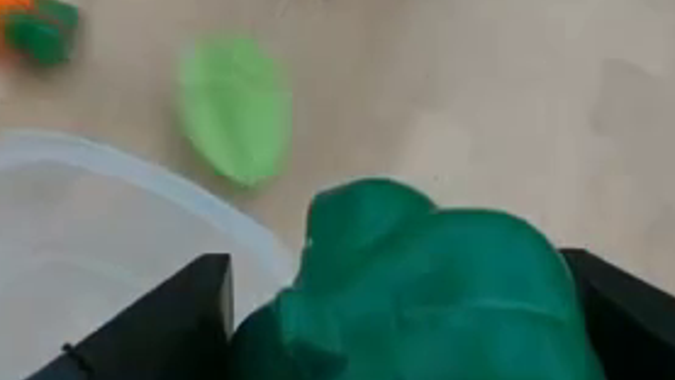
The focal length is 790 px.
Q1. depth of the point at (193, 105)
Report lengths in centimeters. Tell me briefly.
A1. Around 38.0 centimetres.

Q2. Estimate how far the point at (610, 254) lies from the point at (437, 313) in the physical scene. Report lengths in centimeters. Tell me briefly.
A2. My estimate is 38.5 centimetres.

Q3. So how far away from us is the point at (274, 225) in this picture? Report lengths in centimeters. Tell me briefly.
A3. Estimated at 40.0 centimetres.

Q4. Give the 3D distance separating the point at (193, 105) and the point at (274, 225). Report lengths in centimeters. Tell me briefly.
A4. Around 7.3 centimetres.

